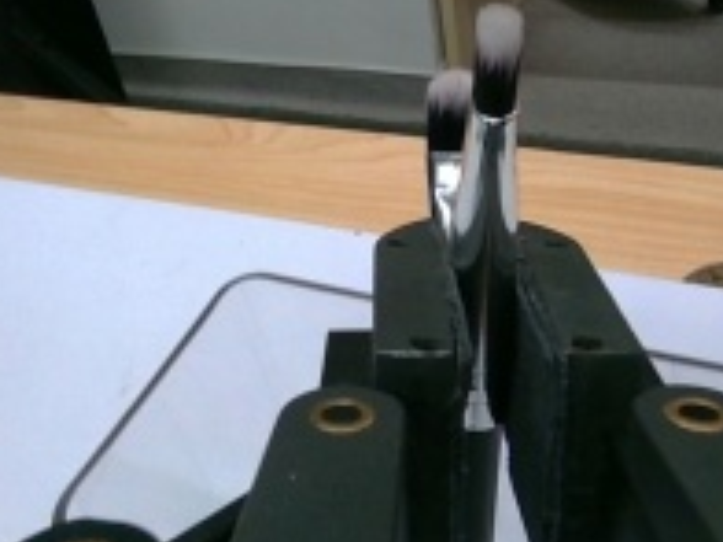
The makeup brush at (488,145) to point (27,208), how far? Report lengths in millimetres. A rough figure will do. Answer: About 335 mm.
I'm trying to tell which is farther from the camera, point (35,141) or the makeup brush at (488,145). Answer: Point (35,141).
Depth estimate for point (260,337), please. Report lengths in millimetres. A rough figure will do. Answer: About 290 mm.
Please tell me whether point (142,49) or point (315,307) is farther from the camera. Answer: Point (142,49).
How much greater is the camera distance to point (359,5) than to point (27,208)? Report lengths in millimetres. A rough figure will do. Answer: About 1046 mm.
